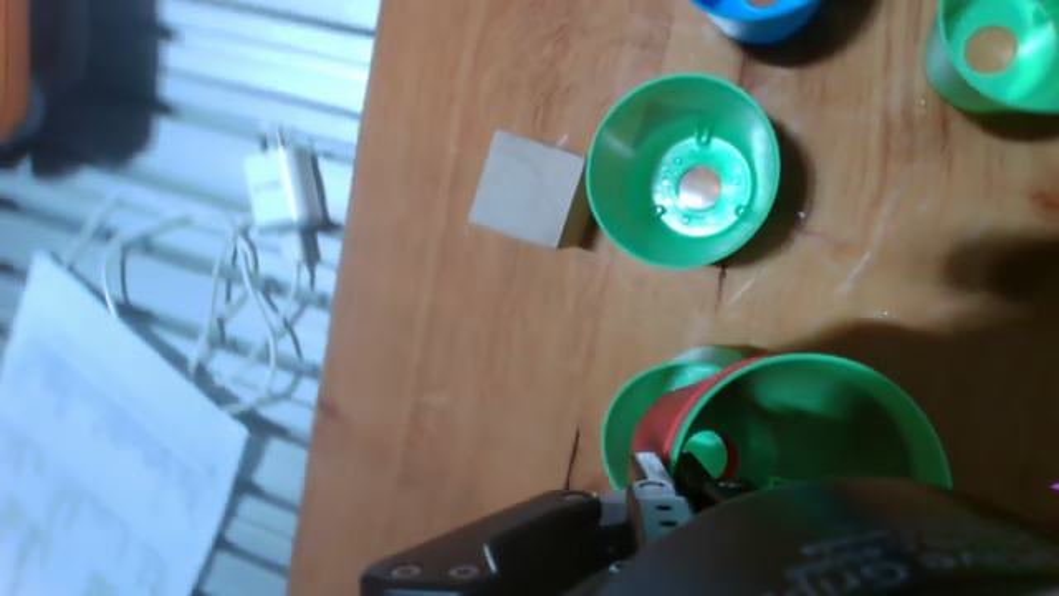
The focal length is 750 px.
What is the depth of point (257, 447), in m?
0.491
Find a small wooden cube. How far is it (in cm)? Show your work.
Location: (527, 199)
Endpoints: (482, 175), (578, 207)
Span in the image = sqrt((578 - 482)^2 + (207 - 175)^2) = 101 px
Actual span: about 5.0 cm
Distance = focal length * actual span / span in the image = 750 * 5.0 / 101 = 37.1 cm
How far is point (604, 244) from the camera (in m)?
0.405
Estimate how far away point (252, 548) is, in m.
0.501
